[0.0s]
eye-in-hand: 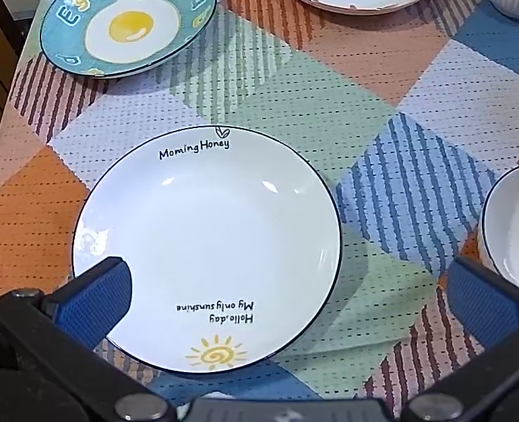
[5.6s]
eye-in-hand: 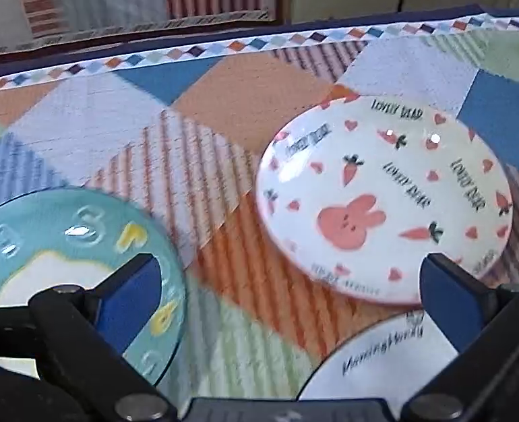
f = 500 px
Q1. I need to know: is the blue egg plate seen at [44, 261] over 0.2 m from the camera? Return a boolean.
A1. true

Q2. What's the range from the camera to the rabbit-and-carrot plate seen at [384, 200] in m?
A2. About 0.400 m.

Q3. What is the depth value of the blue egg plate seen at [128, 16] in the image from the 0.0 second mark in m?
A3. Somewhere near 0.533 m.

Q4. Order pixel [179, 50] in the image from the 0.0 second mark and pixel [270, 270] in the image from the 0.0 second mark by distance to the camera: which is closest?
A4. Pixel [270, 270] in the image from the 0.0 second mark is nearer.

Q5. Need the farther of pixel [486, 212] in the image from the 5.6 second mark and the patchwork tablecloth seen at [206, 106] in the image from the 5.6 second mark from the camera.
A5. The patchwork tablecloth seen at [206, 106] in the image from the 5.6 second mark, by depth.

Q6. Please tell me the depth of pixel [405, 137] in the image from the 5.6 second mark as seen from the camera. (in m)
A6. Somewhere near 0.432 m.

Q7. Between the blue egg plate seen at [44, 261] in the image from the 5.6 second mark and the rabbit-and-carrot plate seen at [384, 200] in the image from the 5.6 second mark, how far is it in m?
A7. I get 0.275 m.

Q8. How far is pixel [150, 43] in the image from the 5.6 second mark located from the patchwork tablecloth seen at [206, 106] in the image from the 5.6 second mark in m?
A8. Looks like 0.130 m.

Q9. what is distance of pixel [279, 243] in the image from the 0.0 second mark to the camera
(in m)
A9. The depth is 0.395 m.

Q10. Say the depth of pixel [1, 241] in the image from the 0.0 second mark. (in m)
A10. 0.417 m or so.

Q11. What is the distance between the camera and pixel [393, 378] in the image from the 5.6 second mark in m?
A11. The camera is 0.305 m from pixel [393, 378] in the image from the 5.6 second mark.

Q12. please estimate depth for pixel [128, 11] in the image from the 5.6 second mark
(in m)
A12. The depth is 1.207 m.

